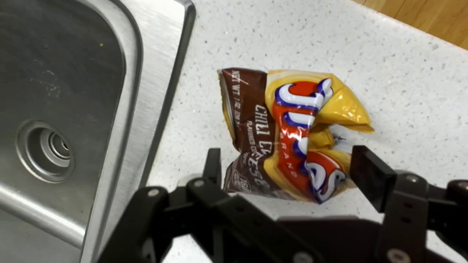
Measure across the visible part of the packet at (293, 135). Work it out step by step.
Physical span ≈ 8.4 cm
Edge pixels: (290, 199), (297, 70)
Span in the image = √((297 - 290)² + (199 - 70)²) = 129 px
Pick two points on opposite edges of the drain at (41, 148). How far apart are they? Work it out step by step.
Physical span ≈ 11.5 cm
Edge pixels: (20, 127), (69, 175)
Span in the image = √((69 - 20)² + (175 - 127)²) = 69 px
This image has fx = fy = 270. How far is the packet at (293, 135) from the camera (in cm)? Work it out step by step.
Distance from the camera = focal length · physical span / span in the image = 270 · 8.4 / 129 = 17.6 cm
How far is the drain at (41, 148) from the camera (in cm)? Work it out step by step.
Distance from the camera = focal length · physical span / span in the image = 270 · 11.5 / 69 = 45.0 cm
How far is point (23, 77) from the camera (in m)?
0.415
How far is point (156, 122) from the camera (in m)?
0.241
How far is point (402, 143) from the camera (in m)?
0.208
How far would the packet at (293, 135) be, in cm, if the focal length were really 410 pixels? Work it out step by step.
Distance from the camera = focal length · physical span / span in the image = 410 · 8.4 / 129 = 26.7 cm
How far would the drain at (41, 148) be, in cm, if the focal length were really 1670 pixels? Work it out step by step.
Distance from the camera = focal length · physical span / span in the image = 1670 · 11.5 / 69 = 278.3 cm
